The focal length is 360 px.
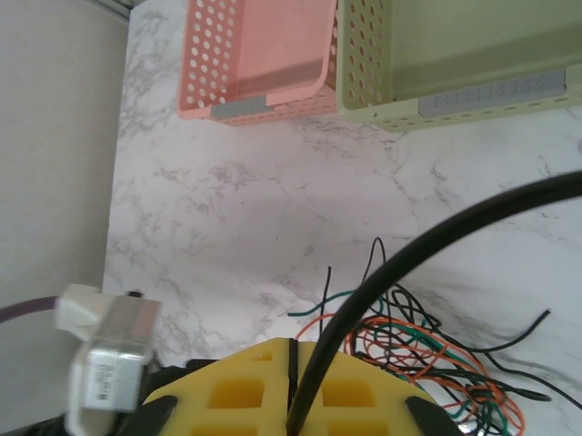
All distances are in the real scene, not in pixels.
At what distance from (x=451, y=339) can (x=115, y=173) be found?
2.050 ft

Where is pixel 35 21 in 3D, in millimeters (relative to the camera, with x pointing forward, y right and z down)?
(624, -448, -350)

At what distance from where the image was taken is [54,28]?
0.646m

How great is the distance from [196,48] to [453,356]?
42.5 centimetres

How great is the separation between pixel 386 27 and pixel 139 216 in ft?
1.555

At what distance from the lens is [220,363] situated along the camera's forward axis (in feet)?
0.249

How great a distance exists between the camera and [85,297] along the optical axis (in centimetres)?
18.3

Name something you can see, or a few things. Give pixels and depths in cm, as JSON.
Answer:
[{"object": "pink basket", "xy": [259, 54], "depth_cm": 45.3}]

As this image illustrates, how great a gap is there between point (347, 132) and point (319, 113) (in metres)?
0.040

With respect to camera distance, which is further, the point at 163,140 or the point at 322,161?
the point at 163,140

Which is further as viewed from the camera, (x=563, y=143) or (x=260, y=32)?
(x=260, y=32)

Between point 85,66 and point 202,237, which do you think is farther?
point 85,66

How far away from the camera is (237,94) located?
47.3 cm

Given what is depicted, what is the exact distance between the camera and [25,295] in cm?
62.3

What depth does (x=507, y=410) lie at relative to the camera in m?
0.261

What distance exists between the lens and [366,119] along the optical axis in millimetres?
264

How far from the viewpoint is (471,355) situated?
27.9cm

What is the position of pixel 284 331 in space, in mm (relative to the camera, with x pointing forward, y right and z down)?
(399, -8, 124)
